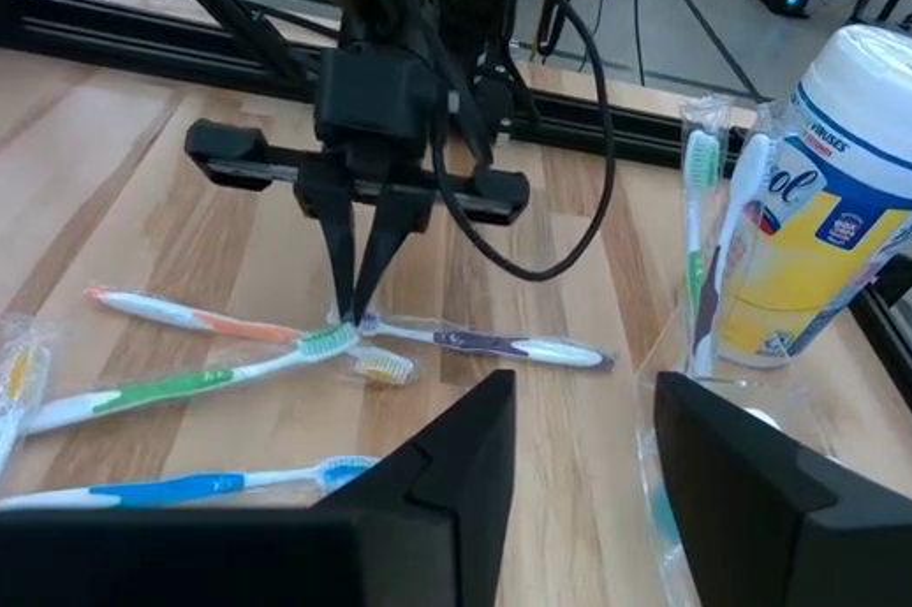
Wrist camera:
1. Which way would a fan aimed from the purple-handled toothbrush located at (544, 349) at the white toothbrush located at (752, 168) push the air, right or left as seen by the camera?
Right
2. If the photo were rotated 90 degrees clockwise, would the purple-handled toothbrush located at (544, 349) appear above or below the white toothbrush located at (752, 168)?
Above
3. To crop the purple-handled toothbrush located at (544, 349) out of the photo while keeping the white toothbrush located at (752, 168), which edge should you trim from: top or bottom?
Bottom
